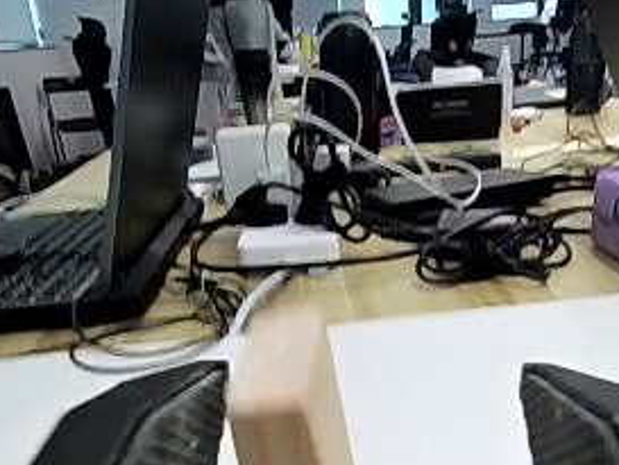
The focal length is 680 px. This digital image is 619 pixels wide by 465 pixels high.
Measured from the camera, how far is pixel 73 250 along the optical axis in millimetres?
639

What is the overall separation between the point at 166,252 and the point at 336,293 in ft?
0.57

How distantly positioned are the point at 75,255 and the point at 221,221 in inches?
6.42

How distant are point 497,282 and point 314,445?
1.569 feet

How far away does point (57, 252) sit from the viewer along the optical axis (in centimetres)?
63.6

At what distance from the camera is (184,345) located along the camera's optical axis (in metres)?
0.45

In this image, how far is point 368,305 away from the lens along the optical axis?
514mm

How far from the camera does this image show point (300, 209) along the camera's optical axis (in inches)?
25.34

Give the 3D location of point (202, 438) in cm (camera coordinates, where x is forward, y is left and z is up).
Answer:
(8.9, 1.4, -2.7)

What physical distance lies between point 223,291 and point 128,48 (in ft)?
0.58

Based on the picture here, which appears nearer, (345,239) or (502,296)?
(502,296)

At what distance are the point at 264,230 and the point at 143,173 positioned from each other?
12.0cm

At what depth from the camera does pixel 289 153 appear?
0.65 m

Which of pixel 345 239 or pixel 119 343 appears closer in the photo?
pixel 119 343

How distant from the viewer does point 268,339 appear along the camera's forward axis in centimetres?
9.7

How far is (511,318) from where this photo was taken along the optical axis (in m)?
0.44

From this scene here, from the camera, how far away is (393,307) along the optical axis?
505 mm

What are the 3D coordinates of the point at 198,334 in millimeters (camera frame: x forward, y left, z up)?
(475, 76, -70)

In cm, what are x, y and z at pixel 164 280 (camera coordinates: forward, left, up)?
(59.8, 12.2, -4.2)

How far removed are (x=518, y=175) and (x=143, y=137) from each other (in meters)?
0.42
